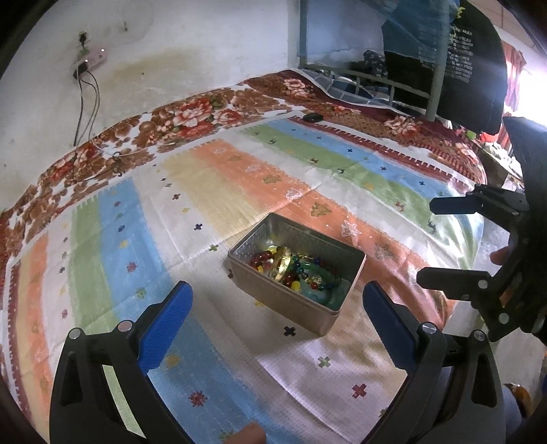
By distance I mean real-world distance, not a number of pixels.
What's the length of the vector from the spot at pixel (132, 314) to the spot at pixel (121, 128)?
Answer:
32.5 in
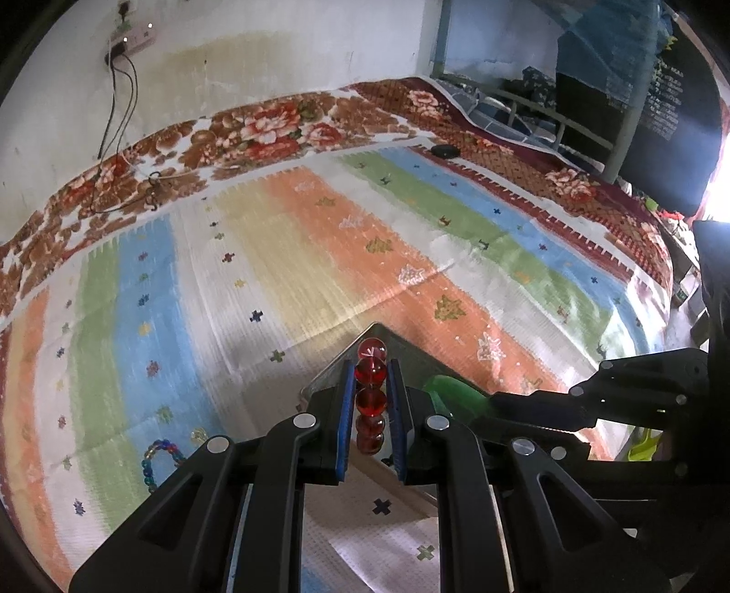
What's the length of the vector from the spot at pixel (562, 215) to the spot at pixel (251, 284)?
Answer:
24.9 in
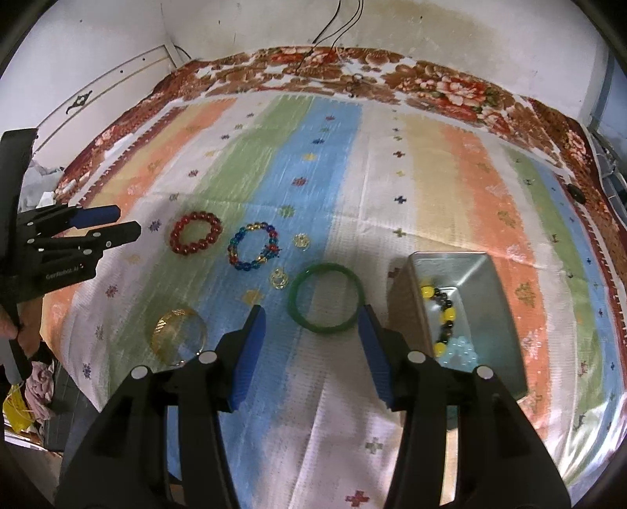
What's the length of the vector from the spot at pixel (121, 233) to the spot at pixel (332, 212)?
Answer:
9.3 in
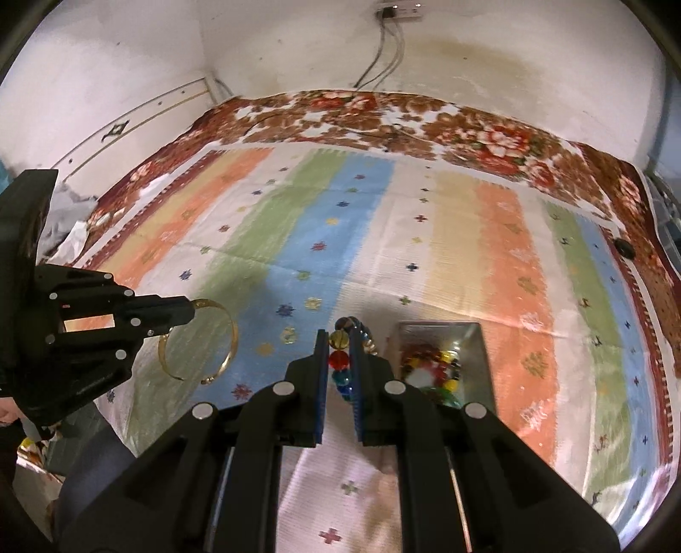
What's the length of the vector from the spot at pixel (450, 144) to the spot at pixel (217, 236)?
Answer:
26.8 in
